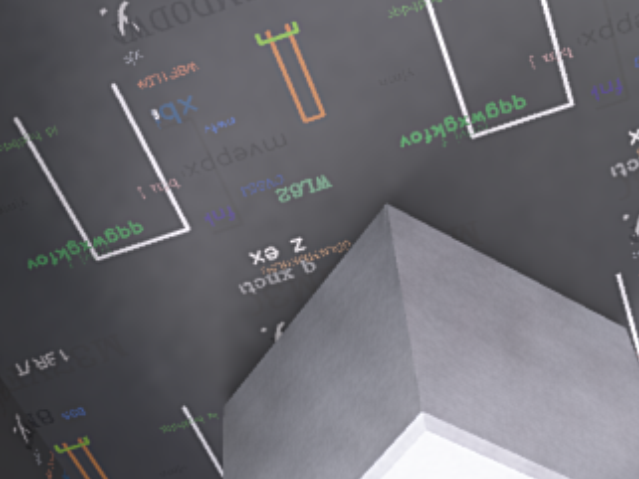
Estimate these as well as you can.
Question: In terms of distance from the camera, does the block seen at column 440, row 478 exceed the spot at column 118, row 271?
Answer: no

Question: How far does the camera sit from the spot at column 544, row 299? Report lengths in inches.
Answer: around 6.7 in

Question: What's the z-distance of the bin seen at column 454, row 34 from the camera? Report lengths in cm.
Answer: around 15.2 cm

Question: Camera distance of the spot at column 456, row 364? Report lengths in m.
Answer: around 0.145 m

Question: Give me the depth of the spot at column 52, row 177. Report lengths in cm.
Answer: around 16.1 cm

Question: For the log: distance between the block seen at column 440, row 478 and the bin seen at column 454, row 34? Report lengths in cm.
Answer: around 5.2 cm

